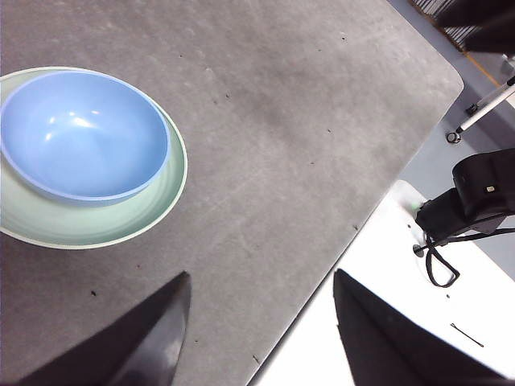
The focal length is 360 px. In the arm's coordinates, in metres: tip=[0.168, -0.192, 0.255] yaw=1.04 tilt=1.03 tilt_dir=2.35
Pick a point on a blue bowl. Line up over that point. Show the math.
Blue bowl: pixel (81, 133)
Where the gripper would land: (157, 384)
Gap right in the image ≈ -0.111 m
Gap up in the image ≈ 0.211 m
Image right, in the arm's axes = (cos(yaw), sin(yaw)) = (cos(1.04), sin(1.04)) = (0.506, 0.862)
Image up, in the arm's axes = (-sin(yaw), cos(yaw)) = (-0.862, 0.506)
Move = gap right × image right + gap up × image up = -0.111 × (0.506, 0.862) + 0.211 × (-0.862, 0.506) = (-0.238, 0.011) m
Target = tip + move = (0.168, -0.192) + (-0.238, 0.011) = (-0.070, -0.181) m
Distance to move = √((-0.238)² + 0.011²) = 0.238 m
Lined up already (within 0.02 m)? 0.238 ≥ 0.02, so no
